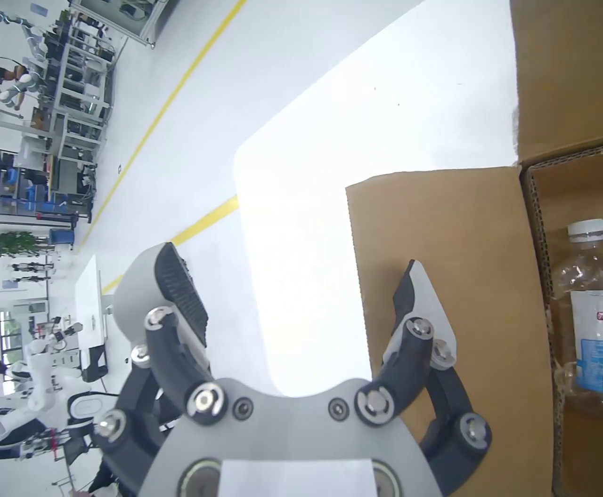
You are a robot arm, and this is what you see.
Looking through the camera, the spot at (x=319, y=372) is about 0.42 meters away.
Of the spot at (x=378, y=155) and the spot at (x=123, y=366), the more remote from the camera is the spot at (x=123, y=366).
The estimated depth of the spot at (x=63, y=274) from the camera is 4.29 meters.
The image puts the spot at (x=108, y=323) at a depth of 3.29 meters.
The distance between the lens and the spot at (x=450, y=278) is 0.13 meters.
The spot at (x=67, y=100) has a depth from the camera of 3.20 meters.
